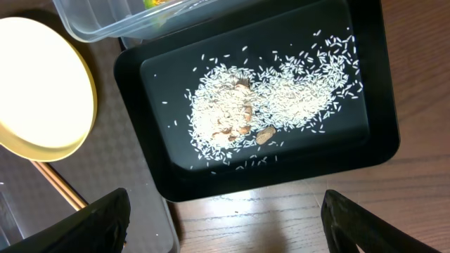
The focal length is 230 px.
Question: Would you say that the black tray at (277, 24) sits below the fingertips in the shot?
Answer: no

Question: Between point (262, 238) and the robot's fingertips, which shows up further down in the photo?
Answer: point (262, 238)

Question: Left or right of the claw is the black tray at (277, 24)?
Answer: right

